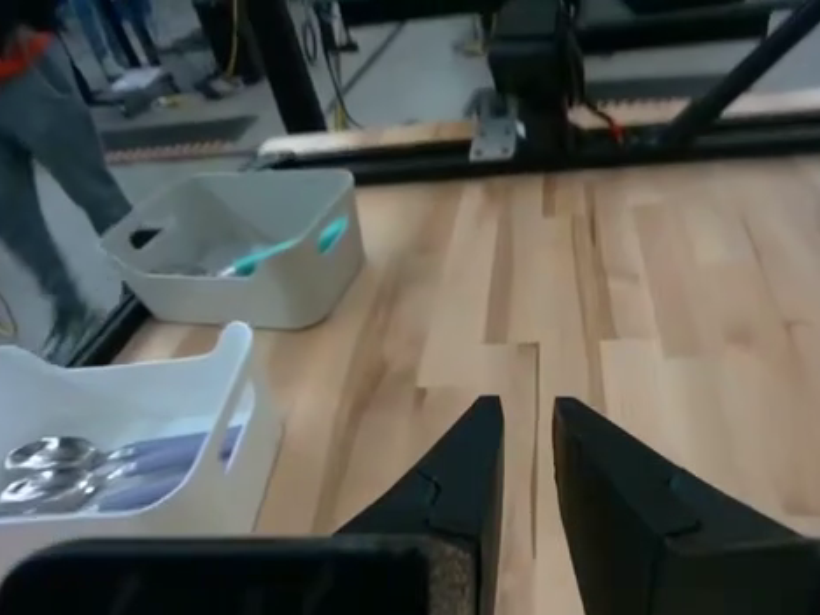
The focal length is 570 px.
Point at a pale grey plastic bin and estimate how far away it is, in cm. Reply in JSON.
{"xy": [223, 216], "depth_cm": 56.4}
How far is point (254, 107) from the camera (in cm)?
355.1
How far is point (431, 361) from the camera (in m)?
0.421
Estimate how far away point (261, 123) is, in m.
3.320
